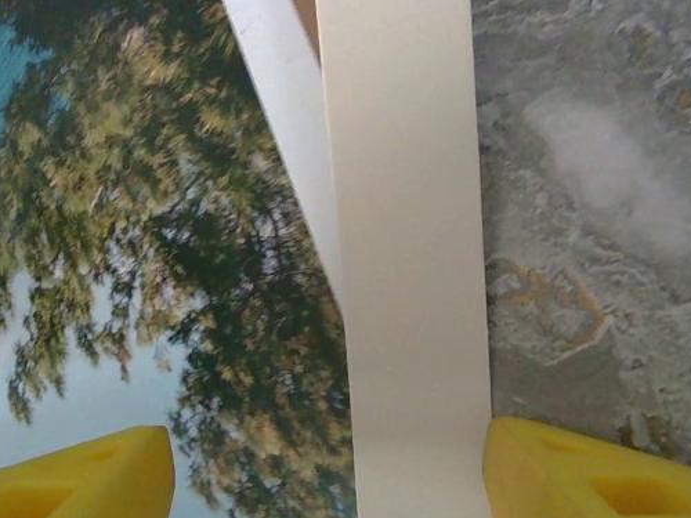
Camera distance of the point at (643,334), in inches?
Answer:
The camera is 3.3 in from the point at (643,334).
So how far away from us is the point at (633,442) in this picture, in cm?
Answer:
The camera is 8.6 cm from the point at (633,442).
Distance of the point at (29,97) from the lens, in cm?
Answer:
16.8 cm or so.
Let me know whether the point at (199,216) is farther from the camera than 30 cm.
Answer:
No.
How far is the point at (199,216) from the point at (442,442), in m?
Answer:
About 0.076 m apart.
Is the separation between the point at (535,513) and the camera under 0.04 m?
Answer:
No.
